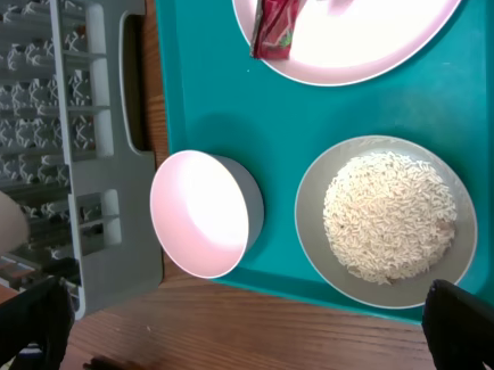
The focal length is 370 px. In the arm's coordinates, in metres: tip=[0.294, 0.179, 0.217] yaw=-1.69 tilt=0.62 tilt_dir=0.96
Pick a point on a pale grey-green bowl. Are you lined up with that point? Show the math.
Pale grey-green bowl: pixel (402, 295)
Going straight down, the gripper lands at: (400, 174)
Gap right in the picture ≈ 0.011 m
Gap up in the picture ≈ -0.083 m
Picture right, in the arm's axes = (cos(yaw), sin(yaw)) = (cos(-1.69), sin(-1.69)) = (-0.119, -0.993)
Picture up, in the arm's axes = (-sin(yaw), cos(yaw)) = (0.993, -0.119)
Move = gap right * picture right + gap up * picture up = 0.011 * (-0.119, -0.993) + (-0.083) * (0.993, -0.119) = (-0.084, -0.001) m
Goal = tip + move = (0.294, 0.179) + (-0.084, -0.001) = (0.210, 0.178) m
Distance to move = sqrt((-0.084)^2 + (-0.001)^2) = 0.084 m
Lined up (within 0.02 m)? 0.084 >= 0.02, so no
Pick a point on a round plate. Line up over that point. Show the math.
Round plate: pixel (361, 30)
Going straight down, the gripper lands at: (400, 174)
Gap right in the picture ≈ -0.036 m
Gap up in the picture ≈ 0.106 m
Picture right, in the arm's axes = (cos(yaw), sin(yaw)) = (cos(-1.69), sin(-1.69)) = (-0.119, -0.993)
Picture up, in the arm's axes = (-sin(yaw), cos(yaw)) = (0.993, -0.119)
Move = gap right * picture right + gap up * picture up = -0.036 * (-0.119, -0.993) + 0.106 * (0.993, -0.119) = (0.110, 0.023) m
Goal = tip + move = (0.294, 0.179) + (0.110, 0.023) = (0.404, 0.202) m
Distance to move = sqrt(0.110^2 + 0.023^2) = 0.112 m
Lined up before the move (within 0.02 m)? 0.112 >= 0.02, so no
